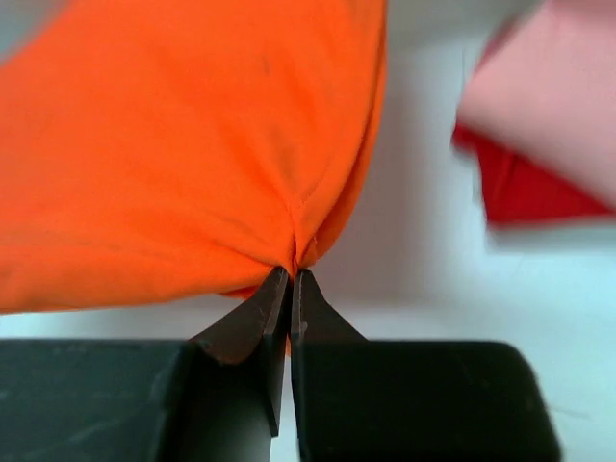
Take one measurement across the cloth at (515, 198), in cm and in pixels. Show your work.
True size: about 7.0 cm
Opposite edges: (500, 225), (536, 165)
Apparent size = sqrt((536 - 500)^2 + (225 - 165)^2) = 70 px
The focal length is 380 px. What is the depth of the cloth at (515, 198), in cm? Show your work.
Depth = focal length * true size / apparent size = 380 * 7.0 / 70 = 38.0 cm
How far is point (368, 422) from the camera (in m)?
0.031
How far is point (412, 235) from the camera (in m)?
0.450
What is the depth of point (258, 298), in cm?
10.8
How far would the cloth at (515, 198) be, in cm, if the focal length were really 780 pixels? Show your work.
Depth = focal length * true size / apparent size = 780 * 7.0 / 70 = 78.0 cm
